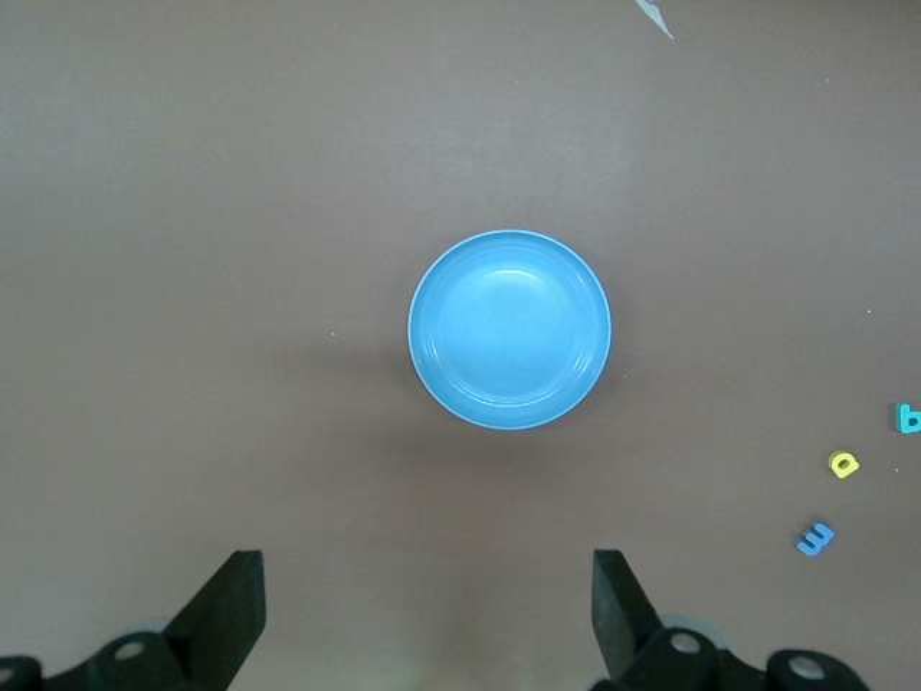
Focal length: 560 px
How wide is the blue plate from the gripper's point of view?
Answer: Roughly 19.7 centimeters.
